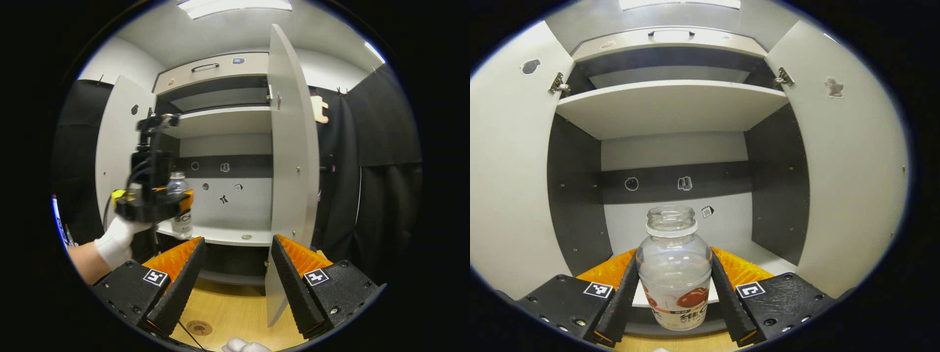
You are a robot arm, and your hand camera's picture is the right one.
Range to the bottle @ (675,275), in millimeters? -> 87
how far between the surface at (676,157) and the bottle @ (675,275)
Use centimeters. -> 39.2
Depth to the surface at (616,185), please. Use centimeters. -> 40.2
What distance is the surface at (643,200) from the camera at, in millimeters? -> 420
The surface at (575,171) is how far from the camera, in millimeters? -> 255
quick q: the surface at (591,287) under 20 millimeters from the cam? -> no
